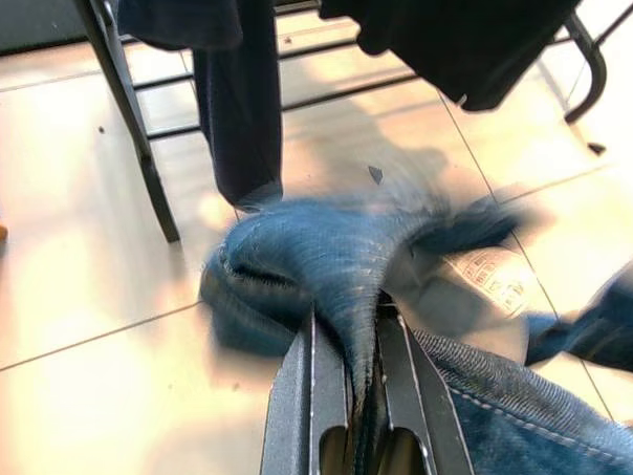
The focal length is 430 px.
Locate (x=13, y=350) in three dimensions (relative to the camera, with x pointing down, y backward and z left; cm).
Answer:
(19.4, -73.3, 52.0)

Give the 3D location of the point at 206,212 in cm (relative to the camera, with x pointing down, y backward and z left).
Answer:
(-5.1, -87.4, 22.3)

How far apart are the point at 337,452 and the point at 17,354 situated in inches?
33.76

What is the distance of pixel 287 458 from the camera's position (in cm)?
6.1

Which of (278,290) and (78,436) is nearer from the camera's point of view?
(278,290)

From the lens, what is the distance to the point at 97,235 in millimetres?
821

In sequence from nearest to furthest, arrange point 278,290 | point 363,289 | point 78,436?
point 363,289, point 278,290, point 78,436

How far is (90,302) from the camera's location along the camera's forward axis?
0.781 metres

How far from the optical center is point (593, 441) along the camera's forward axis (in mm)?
108

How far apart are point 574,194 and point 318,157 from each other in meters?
0.626

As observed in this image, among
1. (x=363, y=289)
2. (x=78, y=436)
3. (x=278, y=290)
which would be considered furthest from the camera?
(x=78, y=436)

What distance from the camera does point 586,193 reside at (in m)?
1.025

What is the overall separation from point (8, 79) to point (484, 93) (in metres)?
0.943

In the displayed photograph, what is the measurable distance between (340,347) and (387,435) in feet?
0.055

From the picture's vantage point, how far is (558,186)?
3.331ft

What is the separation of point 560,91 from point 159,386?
1.204 metres

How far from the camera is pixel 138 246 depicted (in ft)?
2.695

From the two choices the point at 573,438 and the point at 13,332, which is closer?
the point at 573,438

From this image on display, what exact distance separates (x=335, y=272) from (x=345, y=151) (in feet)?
2.918

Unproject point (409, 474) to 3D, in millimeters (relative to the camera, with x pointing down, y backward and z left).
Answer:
(37, -66, -15)

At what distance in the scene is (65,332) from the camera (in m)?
0.757

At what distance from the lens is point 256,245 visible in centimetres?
11.7

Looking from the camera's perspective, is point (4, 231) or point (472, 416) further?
point (4, 231)
